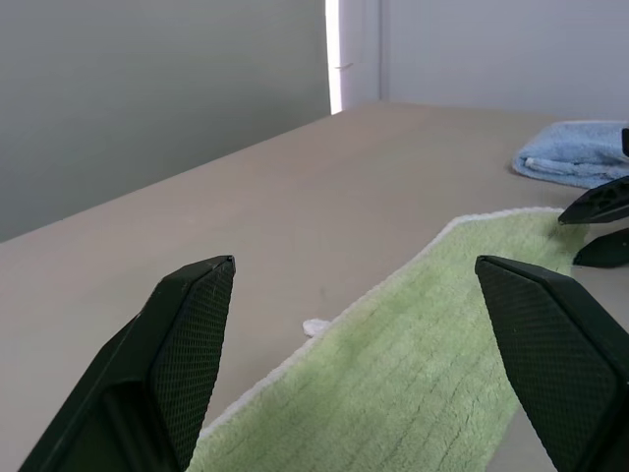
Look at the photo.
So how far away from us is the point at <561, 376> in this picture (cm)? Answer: 6.8 centimeters
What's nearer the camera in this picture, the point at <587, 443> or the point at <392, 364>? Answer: the point at <587, 443>
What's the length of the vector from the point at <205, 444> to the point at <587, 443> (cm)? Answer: 17.8 centimeters
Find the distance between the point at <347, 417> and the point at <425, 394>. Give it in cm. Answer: 4.4 centimeters
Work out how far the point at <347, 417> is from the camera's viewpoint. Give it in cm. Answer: 20.0 centimeters
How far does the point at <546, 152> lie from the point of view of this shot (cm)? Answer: 43.4 centimeters
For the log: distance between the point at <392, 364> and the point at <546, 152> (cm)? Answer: 34.5 centimeters
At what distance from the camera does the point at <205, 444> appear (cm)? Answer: 19.3 centimeters
